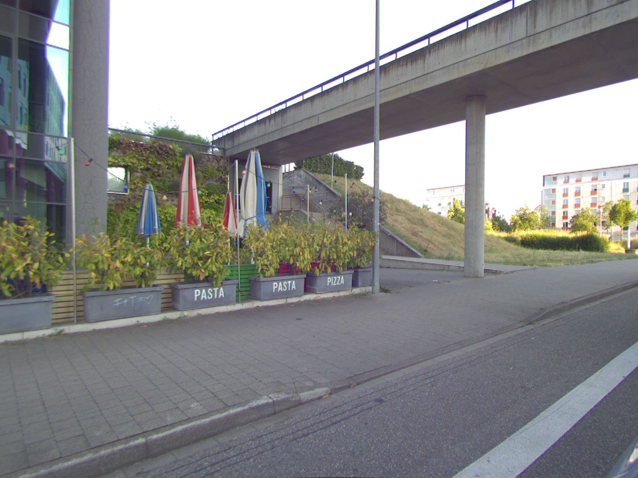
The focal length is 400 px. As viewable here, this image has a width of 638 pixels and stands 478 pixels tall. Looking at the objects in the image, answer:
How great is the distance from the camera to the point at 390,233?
835 inches

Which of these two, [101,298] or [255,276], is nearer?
[101,298]

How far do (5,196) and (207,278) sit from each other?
9089mm

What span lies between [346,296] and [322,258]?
0.96 m

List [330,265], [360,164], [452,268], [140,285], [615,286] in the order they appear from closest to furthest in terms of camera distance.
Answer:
[140,285], [330,265], [615,286], [452,268], [360,164]

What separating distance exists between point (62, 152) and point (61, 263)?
148cm

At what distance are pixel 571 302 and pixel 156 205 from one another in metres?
17.6

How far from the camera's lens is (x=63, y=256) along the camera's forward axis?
547 centimetres

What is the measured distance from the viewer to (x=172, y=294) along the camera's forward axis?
6823 millimetres

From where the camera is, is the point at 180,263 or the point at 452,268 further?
the point at 452,268

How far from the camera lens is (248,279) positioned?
25.3 feet

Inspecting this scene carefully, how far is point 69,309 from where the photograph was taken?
592 centimetres

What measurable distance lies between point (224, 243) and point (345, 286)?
2850mm

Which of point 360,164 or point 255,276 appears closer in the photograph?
point 255,276

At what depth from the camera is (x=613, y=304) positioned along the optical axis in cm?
791

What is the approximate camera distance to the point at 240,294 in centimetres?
733

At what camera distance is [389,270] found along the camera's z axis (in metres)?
14.7

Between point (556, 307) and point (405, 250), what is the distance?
13.2 metres

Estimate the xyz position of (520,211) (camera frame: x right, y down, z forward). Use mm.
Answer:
(36666, -4752, 70173)

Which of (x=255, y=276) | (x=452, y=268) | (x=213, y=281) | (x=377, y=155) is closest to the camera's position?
(x=213, y=281)

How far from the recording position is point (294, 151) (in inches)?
817

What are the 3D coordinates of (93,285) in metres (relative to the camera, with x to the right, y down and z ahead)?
(-3.35, 0.66, 6.10)

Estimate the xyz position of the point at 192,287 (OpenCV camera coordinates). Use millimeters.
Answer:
(-2040, 755, 6533)
